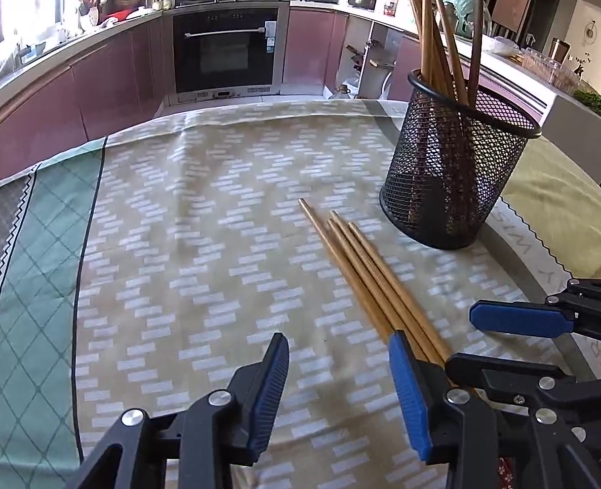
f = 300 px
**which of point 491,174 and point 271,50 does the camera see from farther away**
Point 271,50

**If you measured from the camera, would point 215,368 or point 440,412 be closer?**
Point 440,412

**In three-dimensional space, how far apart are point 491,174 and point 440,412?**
136 mm

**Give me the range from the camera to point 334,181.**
226 mm

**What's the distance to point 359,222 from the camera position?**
198 mm

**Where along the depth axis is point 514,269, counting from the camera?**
177 mm

